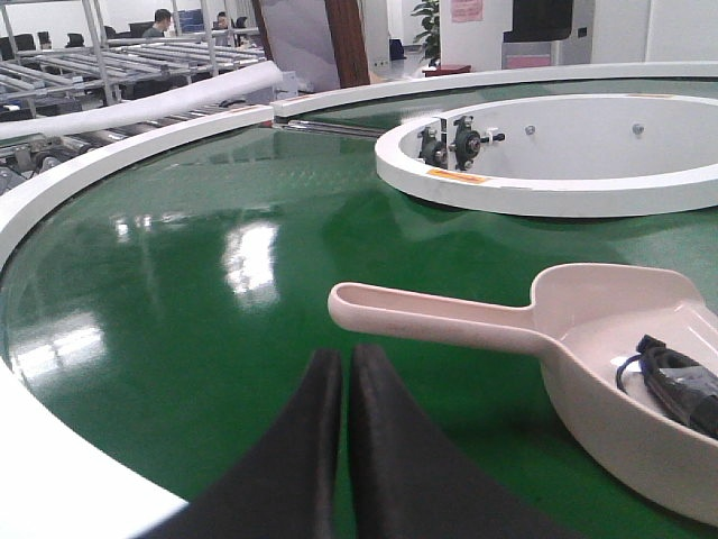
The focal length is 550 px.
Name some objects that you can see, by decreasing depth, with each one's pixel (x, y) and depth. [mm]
- white paper roll: [264, 74]; 1853 mm
- pink pan with handle: [581, 321]; 423 mm
- black cable bundle: [688, 390]; 324 mm

